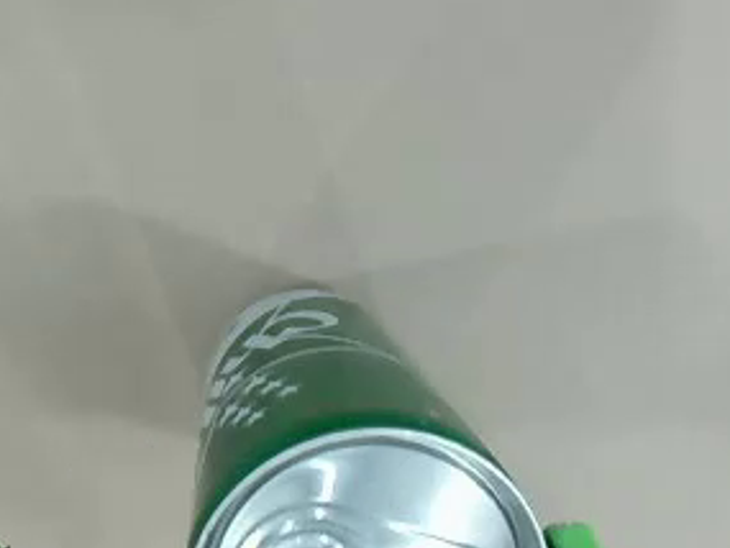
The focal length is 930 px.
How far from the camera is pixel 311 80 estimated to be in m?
0.242

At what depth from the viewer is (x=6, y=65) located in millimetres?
230

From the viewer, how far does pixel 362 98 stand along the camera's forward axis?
0.245 metres

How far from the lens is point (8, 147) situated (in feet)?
0.764

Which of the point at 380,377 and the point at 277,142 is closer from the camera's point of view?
the point at 380,377

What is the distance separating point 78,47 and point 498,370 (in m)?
0.145

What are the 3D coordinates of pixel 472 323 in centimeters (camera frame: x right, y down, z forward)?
(3.0, 1.4, 25.7)

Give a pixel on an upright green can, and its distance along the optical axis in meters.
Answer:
(329, 441), 0.121 meters

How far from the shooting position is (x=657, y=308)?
0.867 ft

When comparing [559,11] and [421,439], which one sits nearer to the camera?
[421,439]

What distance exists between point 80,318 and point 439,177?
0.104m

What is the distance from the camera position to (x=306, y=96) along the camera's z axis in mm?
243

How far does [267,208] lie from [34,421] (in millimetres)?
87

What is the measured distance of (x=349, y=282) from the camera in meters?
0.250

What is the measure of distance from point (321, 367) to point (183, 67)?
0.115 meters

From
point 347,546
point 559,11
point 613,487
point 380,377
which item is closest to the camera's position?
point 347,546

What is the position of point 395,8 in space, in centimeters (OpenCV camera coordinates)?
(0.9, -7.1, 24.3)

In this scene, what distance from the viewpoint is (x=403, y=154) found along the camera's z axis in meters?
0.248
